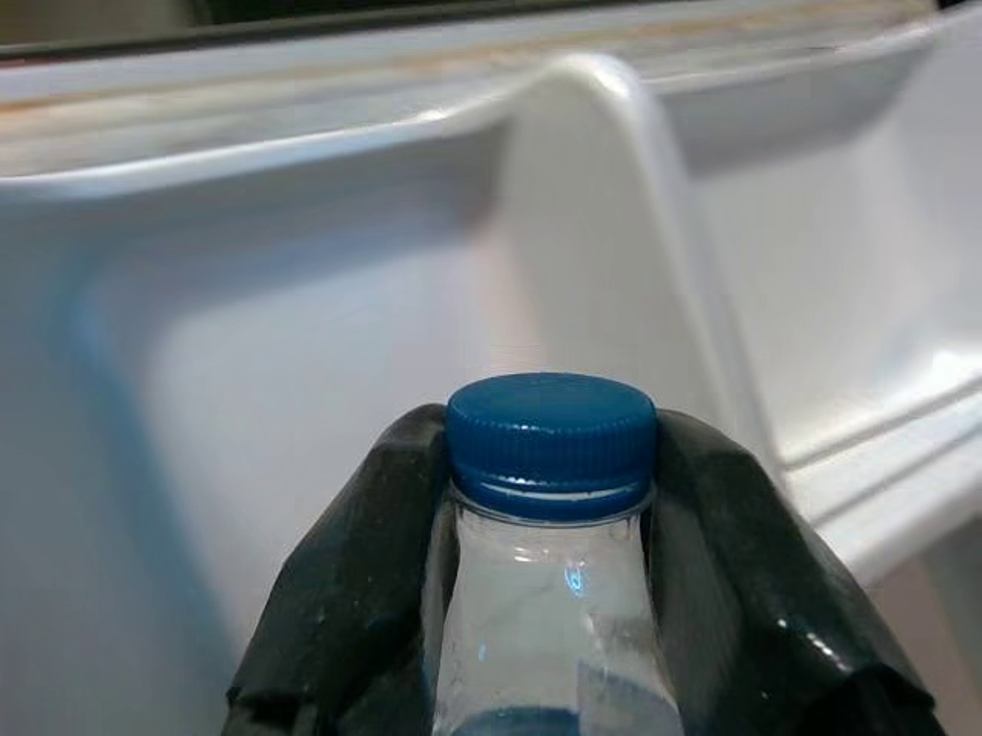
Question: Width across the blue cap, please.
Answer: 2.7cm

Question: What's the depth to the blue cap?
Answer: The blue cap sits about 7.7cm away.

